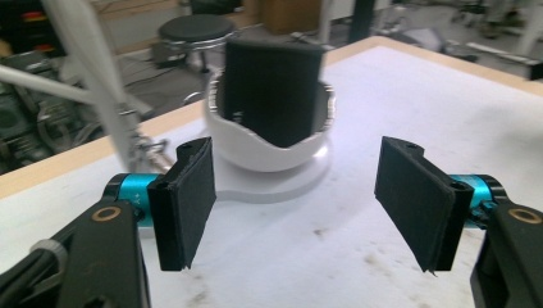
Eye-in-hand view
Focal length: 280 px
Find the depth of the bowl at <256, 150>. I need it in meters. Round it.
0.26 m

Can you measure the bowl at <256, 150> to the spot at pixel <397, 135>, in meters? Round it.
0.23 m

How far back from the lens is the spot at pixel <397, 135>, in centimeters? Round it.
39 cm

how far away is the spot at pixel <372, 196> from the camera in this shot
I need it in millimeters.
303 mm

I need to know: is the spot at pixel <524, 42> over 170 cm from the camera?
yes

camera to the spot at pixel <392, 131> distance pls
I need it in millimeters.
395 mm

